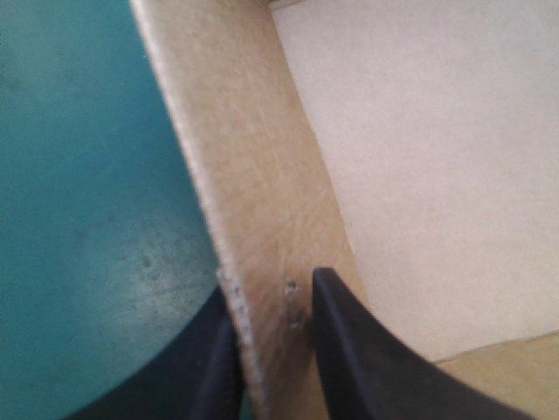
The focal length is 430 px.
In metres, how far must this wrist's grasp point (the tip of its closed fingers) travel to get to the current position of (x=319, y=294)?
0.021

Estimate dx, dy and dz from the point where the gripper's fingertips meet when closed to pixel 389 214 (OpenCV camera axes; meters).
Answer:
(0.048, -0.020, 0.072)

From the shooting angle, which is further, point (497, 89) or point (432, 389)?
point (497, 89)

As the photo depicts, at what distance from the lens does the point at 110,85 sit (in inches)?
7.79

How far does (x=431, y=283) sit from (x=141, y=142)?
0.146 metres

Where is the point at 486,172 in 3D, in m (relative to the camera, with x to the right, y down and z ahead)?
(0.089, -0.007, 0.185)

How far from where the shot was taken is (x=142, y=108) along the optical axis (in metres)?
0.199

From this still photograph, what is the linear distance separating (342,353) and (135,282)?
15.3 cm

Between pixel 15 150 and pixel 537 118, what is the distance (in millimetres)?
233

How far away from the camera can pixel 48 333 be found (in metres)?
0.219

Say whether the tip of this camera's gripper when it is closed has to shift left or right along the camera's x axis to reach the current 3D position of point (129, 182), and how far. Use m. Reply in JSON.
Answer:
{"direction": "left", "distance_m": 0.070}

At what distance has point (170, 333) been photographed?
0.210 m

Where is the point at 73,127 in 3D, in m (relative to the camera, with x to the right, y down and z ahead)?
(-0.094, -0.028, 0.202)

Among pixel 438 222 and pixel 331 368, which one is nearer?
pixel 331 368

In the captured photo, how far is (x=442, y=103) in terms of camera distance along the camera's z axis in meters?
0.185

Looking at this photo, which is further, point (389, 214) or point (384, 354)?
point (389, 214)

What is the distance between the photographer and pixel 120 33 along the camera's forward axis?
0.645 feet

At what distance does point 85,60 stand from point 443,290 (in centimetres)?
19.1

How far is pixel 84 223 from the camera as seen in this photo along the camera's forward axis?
20.9 cm

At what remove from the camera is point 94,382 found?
220 mm

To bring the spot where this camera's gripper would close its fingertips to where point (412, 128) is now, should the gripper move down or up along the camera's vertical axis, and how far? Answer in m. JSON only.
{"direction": "up", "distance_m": 0.058}

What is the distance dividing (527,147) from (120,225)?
18.3 centimetres

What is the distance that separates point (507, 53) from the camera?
7.07 inches

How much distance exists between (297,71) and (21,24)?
0.417 ft

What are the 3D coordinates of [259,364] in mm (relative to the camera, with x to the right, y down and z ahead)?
(-3, 36, 89)
